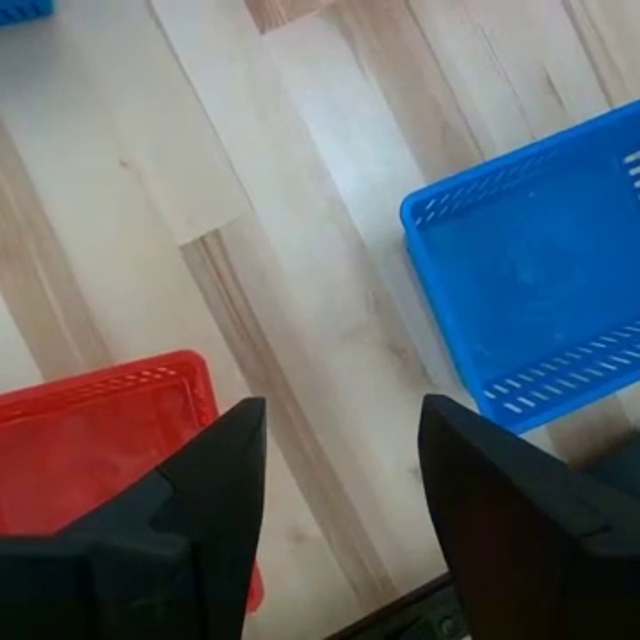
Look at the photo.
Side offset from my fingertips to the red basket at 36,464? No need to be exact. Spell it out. Fourteen centimetres left
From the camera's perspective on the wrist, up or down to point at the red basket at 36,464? Down
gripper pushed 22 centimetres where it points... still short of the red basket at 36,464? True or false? False
